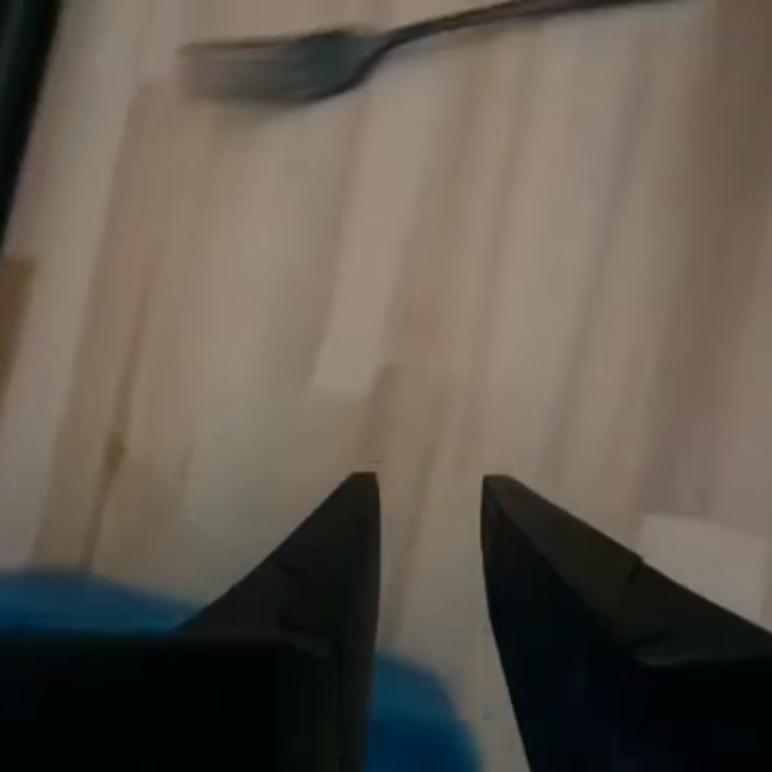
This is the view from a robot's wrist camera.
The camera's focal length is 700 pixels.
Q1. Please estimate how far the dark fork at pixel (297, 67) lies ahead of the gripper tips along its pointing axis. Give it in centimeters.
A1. 18.6 centimeters.

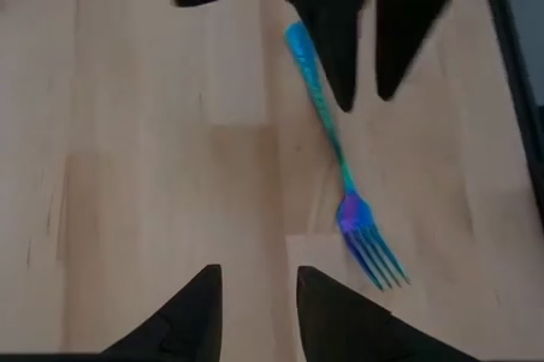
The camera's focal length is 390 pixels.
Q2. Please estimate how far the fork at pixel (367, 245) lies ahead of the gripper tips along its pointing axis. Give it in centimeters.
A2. 14.4 centimeters.

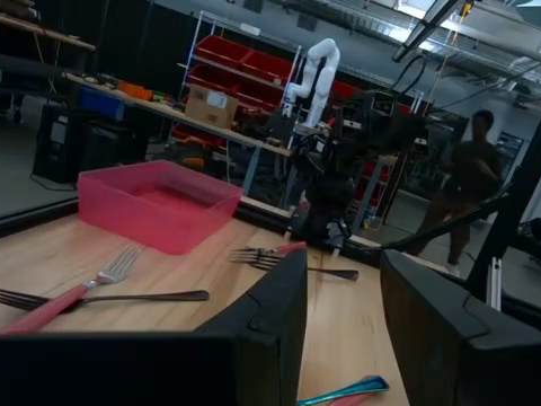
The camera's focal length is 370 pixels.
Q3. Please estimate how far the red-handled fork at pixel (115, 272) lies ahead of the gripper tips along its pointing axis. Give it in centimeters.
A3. 29.1 centimeters.

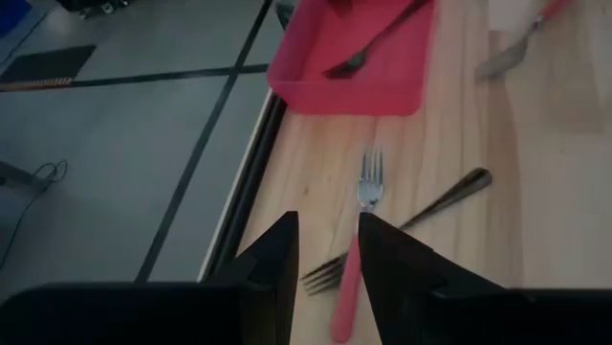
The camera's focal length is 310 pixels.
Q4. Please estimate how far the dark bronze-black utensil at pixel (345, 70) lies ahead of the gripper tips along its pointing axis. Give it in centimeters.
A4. 35.2 centimeters.

